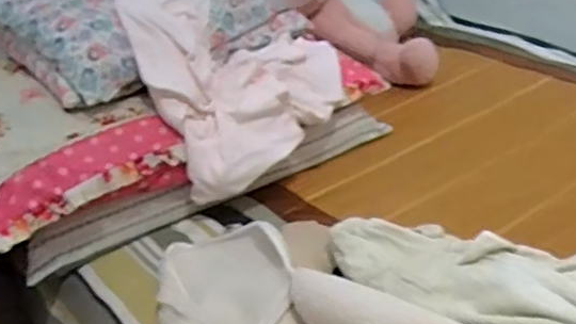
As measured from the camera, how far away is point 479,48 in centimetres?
152.9

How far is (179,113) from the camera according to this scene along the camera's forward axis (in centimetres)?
84.8

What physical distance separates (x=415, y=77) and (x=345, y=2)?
0.734ft

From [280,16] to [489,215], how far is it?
0.496m

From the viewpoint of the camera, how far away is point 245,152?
90.8cm

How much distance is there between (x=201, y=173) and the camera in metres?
0.879

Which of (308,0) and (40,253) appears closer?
(40,253)

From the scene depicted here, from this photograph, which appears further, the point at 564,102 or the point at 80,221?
the point at 564,102

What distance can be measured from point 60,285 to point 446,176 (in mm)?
654

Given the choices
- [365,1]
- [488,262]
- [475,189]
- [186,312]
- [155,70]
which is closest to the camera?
[488,262]

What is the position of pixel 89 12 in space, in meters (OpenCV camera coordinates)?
(-0.279, -0.210, 0.838)

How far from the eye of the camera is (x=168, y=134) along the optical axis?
0.880 meters

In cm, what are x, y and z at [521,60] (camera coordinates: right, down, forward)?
(56.0, -24.5, 146.1)

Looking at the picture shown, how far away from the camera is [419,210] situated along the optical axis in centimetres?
97.3

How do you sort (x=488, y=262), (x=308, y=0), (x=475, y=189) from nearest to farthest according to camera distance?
1. (x=488, y=262)
2. (x=475, y=189)
3. (x=308, y=0)

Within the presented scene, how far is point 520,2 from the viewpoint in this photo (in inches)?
62.61

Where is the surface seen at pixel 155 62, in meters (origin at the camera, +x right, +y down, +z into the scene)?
(-0.185, -0.139, 0.838)

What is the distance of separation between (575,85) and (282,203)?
2.459 feet

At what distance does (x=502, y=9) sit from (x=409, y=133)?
657 mm

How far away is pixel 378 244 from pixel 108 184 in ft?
1.237

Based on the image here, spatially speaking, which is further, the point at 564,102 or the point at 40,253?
the point at 564,102

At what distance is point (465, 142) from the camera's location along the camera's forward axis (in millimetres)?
1158

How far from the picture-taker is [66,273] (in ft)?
2.996
